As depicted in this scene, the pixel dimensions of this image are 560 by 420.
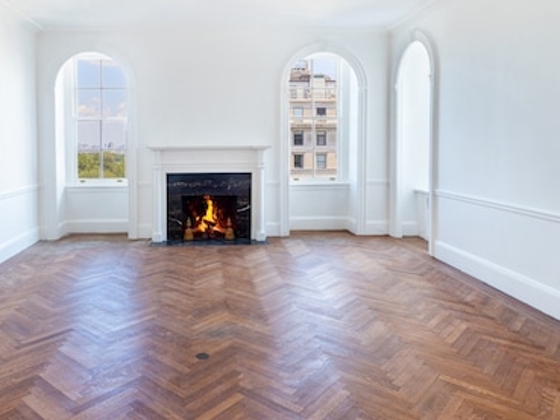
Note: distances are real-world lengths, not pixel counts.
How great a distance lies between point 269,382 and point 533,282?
2650 millimetres

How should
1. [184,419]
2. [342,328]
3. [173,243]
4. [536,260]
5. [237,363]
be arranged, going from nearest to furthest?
1. [184,419]
2. [237,363]
3. [342,328]
4. [536,260]
5. [173,243]

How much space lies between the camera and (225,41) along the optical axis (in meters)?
5.91

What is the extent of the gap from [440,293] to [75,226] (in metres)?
5.06

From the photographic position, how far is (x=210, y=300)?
3.66 metres

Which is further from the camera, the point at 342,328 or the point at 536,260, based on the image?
the point at 536,260

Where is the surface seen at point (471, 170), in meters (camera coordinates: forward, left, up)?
(4.69, -1.94, 0.42)

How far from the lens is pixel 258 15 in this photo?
212 inches

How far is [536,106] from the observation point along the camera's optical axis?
3774 millimetres

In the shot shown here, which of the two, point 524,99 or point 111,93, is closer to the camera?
point 524,99

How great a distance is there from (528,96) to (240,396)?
339cm

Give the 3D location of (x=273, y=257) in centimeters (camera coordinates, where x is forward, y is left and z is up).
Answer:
(524, 11, -57)

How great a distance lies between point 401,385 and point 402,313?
3.77 ft

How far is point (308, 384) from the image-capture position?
2.41 meters

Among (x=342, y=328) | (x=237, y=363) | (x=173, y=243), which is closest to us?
(x=237, y=363)

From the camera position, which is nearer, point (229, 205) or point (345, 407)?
point (345, 407)

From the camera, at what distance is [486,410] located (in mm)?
2302

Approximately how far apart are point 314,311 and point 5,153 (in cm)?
397

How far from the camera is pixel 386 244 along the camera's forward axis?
6.01 m

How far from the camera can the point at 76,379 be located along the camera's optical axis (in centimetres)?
229

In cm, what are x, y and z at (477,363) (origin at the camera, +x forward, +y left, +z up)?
(281, -118, -93)

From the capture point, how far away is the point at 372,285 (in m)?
4.23

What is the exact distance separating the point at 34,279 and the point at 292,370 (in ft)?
9.68
